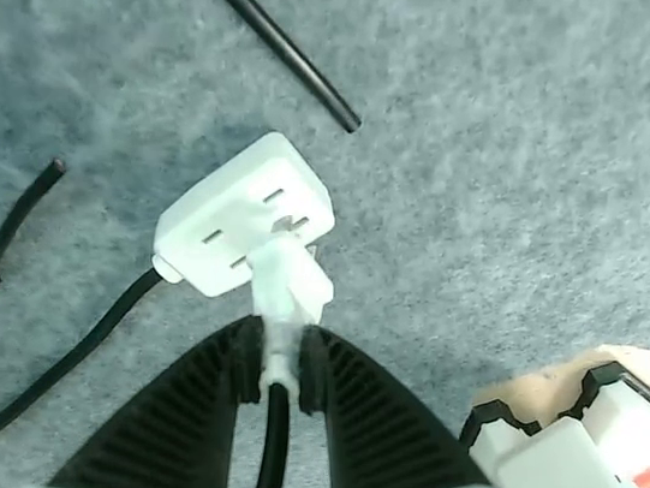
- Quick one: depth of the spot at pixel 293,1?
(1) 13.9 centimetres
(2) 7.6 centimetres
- (1)
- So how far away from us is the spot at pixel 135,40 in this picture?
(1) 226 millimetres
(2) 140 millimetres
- (2)
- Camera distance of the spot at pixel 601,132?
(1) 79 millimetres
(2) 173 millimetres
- (2)
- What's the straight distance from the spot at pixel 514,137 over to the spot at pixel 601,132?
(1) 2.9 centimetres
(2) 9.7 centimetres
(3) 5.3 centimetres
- (1)
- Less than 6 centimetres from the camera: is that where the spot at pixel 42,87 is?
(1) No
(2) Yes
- (1)
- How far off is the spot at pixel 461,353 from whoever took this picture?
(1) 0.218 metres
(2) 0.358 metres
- (1)
